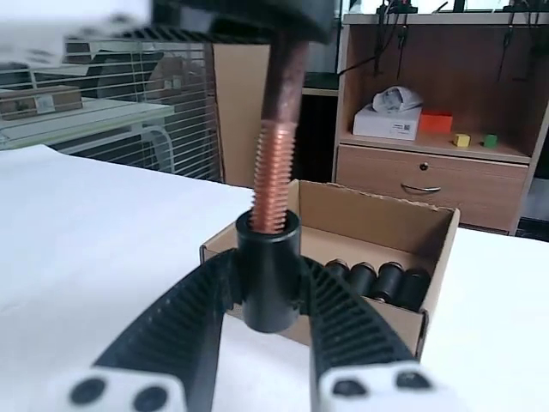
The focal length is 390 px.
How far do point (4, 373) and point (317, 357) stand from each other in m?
0.261

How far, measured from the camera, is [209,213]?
0.487 m

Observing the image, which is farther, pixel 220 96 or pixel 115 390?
pixel 220 96

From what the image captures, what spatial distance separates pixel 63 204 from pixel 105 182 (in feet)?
0.292

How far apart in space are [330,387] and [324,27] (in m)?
0.093

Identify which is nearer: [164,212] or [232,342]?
[232,342]

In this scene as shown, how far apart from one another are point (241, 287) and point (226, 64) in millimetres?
1478

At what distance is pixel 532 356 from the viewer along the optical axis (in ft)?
0.918

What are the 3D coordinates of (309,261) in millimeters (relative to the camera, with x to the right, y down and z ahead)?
(9, 19, 132)

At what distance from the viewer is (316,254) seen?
41.5 cm

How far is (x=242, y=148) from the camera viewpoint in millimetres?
1674

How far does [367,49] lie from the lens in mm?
1596

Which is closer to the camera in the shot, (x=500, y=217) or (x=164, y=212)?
(x=164, y=212)

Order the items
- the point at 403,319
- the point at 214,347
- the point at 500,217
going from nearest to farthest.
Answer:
the point at 214,347 < the point at 403,319 < the point at 500,217

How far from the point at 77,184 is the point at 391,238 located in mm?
441

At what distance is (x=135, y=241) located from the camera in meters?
0.416

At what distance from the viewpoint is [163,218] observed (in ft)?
1.539

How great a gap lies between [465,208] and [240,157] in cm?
90.5

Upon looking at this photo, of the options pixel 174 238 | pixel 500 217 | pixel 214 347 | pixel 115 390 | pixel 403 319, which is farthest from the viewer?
pixel 500 217

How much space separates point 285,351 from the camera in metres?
0.275

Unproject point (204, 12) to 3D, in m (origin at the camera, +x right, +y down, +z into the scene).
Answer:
(-0.021, -0.052, 0.104)

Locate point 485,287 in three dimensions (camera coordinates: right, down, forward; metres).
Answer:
(0.188, 0.075, 0.358)

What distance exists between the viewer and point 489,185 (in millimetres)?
1250
